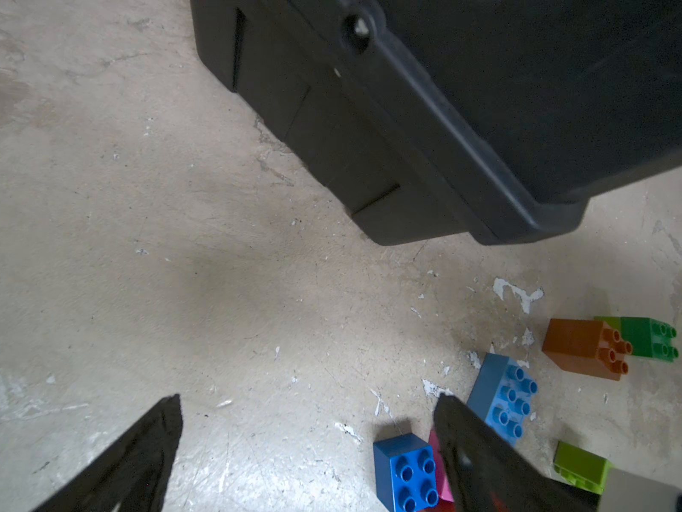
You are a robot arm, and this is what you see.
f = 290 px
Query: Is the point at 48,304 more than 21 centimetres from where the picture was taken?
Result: no
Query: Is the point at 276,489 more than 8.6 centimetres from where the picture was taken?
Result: yes
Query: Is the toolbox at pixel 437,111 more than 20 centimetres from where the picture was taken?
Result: no
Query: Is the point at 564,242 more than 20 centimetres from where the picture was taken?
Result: yes
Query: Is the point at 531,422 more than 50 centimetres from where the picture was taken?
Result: no
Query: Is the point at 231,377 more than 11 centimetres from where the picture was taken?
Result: yes
